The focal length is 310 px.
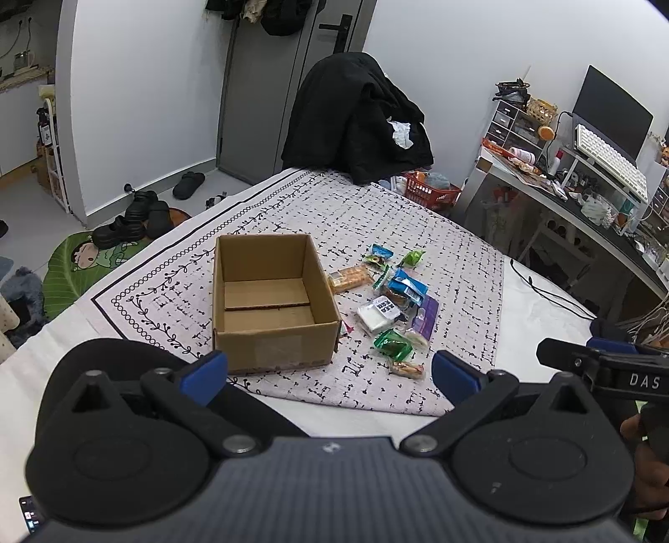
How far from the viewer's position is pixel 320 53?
3.762ft

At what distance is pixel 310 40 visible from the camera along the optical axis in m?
1.127

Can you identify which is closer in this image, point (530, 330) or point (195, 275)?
point (195, 275)

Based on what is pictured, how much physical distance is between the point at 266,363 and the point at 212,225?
1.203ft

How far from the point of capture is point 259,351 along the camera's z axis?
1.190 ft

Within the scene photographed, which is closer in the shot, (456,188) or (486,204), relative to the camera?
(456,188)

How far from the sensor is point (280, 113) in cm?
140.4

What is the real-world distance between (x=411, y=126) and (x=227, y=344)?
94.4cm

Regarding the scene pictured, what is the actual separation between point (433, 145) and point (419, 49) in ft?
1.389

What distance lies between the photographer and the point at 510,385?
0.263ft

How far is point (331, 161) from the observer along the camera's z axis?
86.6 centimetres

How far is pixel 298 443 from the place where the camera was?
6.1 cm

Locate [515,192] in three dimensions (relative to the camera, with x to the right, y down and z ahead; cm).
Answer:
(68.1, -31.7, 96.8)

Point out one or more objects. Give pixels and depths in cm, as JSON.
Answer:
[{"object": "patterned cloth", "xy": [418, 234], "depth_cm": 75.7}, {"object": "black coat", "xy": [356, 121], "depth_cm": 80.2}, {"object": "red basket", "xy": [431, 190], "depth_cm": 85.6}, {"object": "cluttered desk", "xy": [586, 184], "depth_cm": 80.1}]

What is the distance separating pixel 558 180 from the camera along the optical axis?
0.871 metres

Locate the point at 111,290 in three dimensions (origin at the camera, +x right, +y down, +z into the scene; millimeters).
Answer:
(-372, 21, 434)

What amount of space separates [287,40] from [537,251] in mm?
1520
